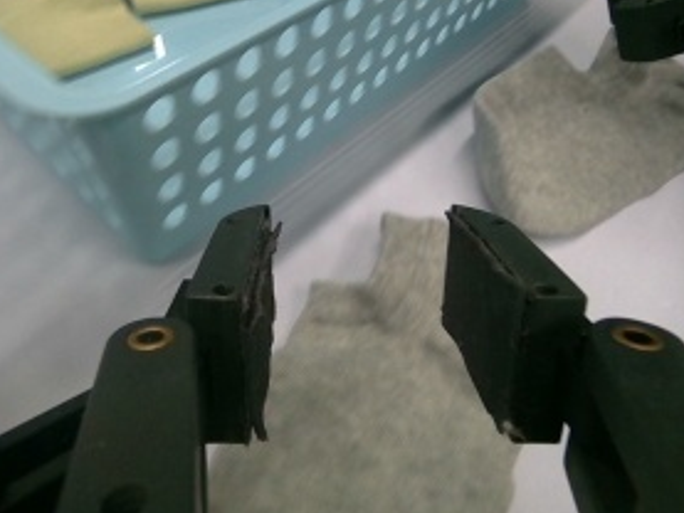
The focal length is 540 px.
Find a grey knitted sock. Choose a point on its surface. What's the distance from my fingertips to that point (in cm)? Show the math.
Where the fingertips would meet: pixel (350, 255), depth ~ 11.4 cm
Grey knitted sock: pixel (593, 136), depth ~ 23.9 cm
Forward = object depth - fingertip depth = 23.9 - 11.4 = 12.5 cm
Right of the fingertips ~ 12.0 cm
Down from the fingertips ~ -4.5 cm
Distance = sqrt(forward**2 + right**2 + down**2) = sqrt(12.5**2 + 12.0**2 + (-4.5)**2) = 17.9 cm
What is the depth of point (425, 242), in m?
0.20
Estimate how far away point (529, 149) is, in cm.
22.9
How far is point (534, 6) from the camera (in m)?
0.30
